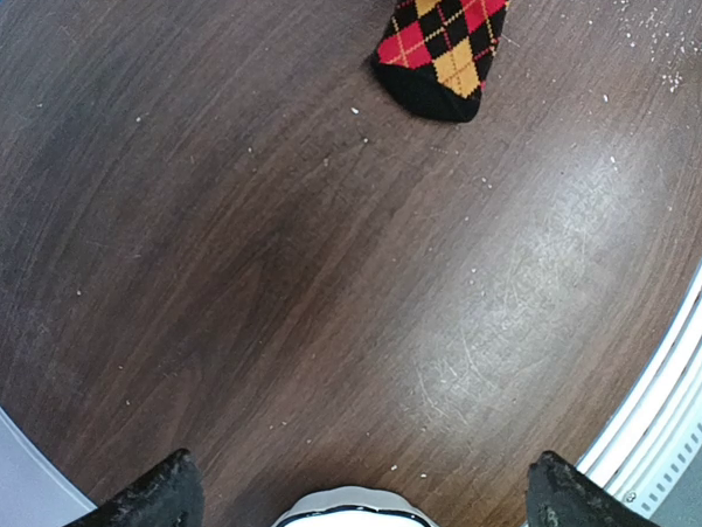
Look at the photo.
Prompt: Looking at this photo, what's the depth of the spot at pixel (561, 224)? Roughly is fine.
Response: around 24 cm

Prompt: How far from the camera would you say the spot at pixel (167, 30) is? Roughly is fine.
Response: around 24 cm

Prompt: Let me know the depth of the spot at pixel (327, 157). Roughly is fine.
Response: around 24 cm

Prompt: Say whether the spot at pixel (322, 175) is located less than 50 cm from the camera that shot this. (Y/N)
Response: Y

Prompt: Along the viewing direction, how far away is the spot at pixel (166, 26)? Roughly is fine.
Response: around 24 cm

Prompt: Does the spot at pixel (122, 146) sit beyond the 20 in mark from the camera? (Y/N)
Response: N

